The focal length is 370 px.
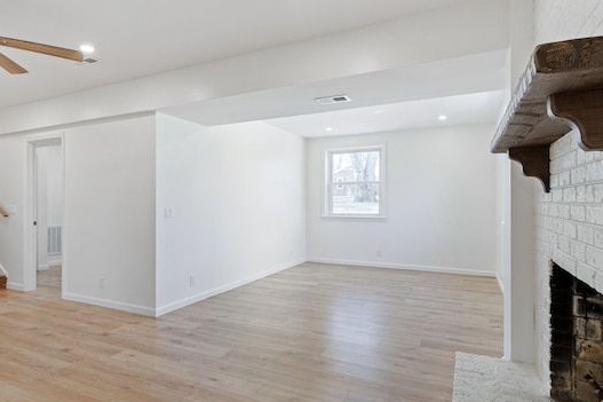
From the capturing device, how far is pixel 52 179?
23.5 feet

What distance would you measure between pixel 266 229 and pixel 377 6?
13.7 feet

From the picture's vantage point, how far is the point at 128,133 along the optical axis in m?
4.17

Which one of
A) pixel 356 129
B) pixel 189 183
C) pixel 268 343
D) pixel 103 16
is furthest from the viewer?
pixel 356 129

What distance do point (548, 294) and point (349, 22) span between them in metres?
2.29

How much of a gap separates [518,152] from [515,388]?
142 centimetres

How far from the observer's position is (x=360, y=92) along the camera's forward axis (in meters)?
3.50

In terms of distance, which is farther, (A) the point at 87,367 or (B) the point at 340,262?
(B) the point at 340,262

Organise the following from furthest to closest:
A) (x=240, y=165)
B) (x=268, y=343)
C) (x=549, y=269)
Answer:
(x=240, y=165) > (x=268, y=343) > (x=549, y=269)

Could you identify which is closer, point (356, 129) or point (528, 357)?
point (528, 357)

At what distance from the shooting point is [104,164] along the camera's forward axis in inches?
170

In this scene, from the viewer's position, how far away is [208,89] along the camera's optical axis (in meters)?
3.60

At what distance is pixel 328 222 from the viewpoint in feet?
25.0

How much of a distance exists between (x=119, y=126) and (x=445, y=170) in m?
5.29

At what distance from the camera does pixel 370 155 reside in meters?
7.37

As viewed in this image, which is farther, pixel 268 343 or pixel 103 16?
pixel 268 343

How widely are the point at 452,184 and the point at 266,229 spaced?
334 cm

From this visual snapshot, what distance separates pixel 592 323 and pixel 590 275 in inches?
27.4

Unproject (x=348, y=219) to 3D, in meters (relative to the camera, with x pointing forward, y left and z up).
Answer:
(7.44, -0.92, -0.36)

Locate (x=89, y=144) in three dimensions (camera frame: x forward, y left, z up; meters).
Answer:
(4.44, 2.65, 0.70)

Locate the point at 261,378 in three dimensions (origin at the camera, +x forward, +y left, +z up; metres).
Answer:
(2.60, 0.29, -1.26)

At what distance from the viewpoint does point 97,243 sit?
4371mm

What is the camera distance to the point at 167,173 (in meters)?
4.16
